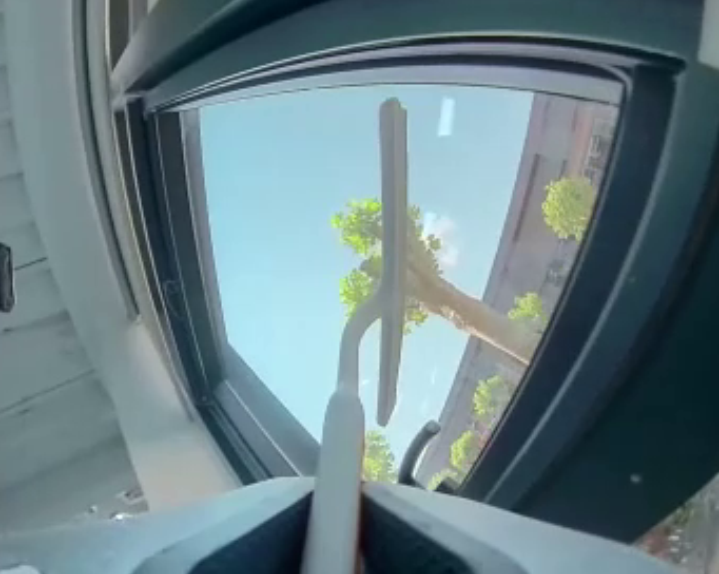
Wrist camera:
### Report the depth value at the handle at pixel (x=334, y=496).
Depth: 8.4 centimeters.

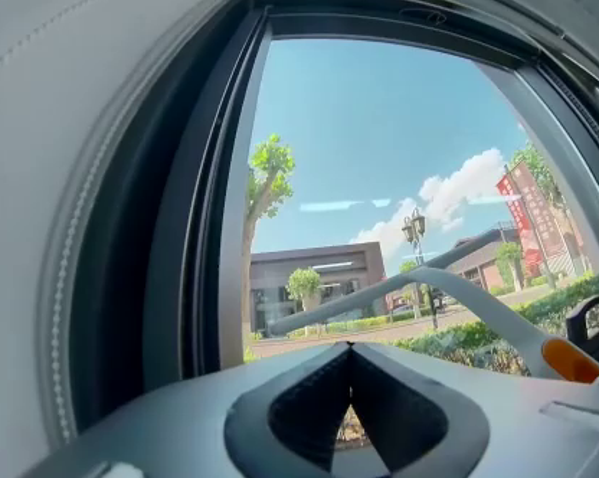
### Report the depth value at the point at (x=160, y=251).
Depth: 14.3 centimeters.

